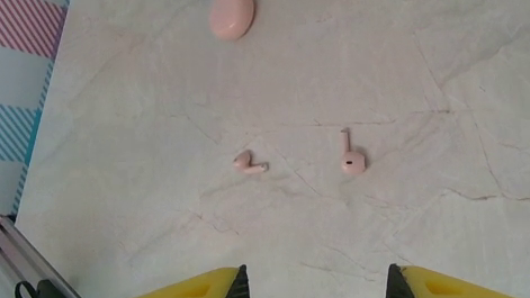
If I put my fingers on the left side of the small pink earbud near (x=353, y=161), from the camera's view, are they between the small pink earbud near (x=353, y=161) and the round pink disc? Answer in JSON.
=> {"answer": "yes"}
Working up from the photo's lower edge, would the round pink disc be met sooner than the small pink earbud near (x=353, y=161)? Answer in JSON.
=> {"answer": "no"}
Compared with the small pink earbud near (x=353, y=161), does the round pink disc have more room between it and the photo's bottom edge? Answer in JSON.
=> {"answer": "yes"}
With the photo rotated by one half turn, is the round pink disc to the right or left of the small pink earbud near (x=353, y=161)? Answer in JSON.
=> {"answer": "right"}
